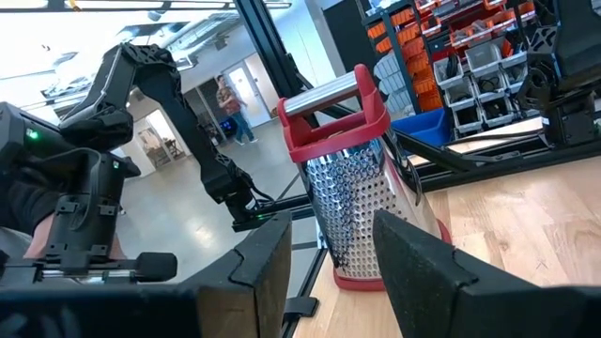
Who's farther from the camera here, the point at (207, 179) or the point at (207, 44)?
The point at (207, 44)

Does the point at (238, 36) fall at a range of less than 6m from the camera? (Y/N)
Y

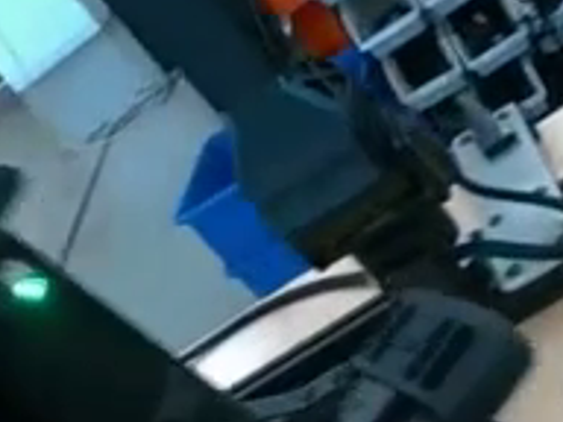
Who's farther from the camera here, the point at (30, 10) or the point at (256, 400)?
The point at (30, 10)

Does the point at (432, 394) fall at a range of less than 0.1m from the camera? (Y/N)
N

